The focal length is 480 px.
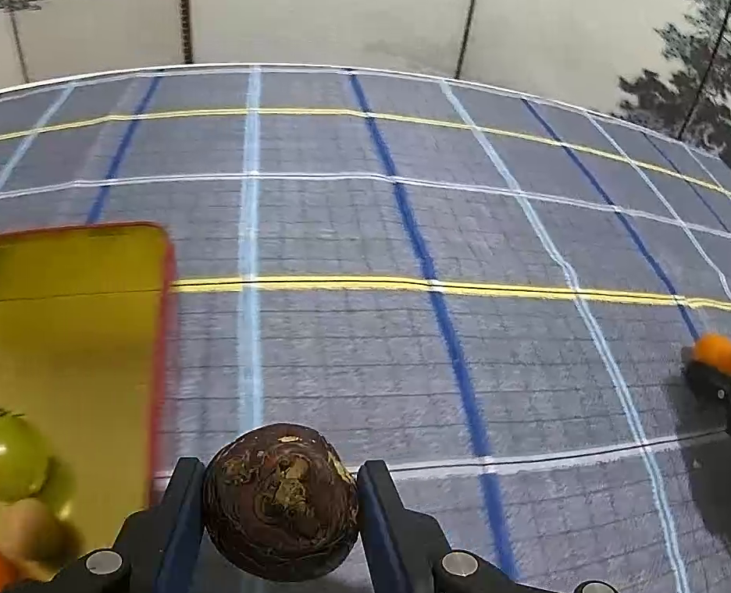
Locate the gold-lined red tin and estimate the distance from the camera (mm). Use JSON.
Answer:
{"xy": [90, 256], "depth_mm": 208}

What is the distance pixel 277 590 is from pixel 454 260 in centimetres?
21.0

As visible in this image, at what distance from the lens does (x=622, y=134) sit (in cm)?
54.2

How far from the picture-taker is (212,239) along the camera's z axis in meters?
0.273

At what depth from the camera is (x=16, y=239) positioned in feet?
0.622

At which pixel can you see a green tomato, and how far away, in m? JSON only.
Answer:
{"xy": [6, 456], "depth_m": 0.133}

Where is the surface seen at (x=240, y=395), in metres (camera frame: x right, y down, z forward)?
(-0.056, 0.044, 0.206)

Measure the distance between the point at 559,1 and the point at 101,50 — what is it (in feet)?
2.861

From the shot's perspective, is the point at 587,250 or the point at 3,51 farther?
the point at 3,51

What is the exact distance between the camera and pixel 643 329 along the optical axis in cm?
28.6

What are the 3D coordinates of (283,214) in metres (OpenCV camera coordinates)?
(-0.051, -0.052, 0.298)

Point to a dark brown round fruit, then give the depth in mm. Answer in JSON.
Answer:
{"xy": [282, 502], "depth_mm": 90}

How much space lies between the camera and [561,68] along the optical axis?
0.794 meters

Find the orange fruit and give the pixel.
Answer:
[717, 353]

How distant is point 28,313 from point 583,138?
21.60 inches

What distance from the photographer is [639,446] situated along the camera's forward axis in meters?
0.223

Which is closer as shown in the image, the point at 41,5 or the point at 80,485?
the point at 80,485

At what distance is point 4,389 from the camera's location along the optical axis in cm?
18.0

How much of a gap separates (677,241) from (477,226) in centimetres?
22.7

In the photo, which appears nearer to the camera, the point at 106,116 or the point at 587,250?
the point at 587,250

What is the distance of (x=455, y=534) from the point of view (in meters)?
0.178
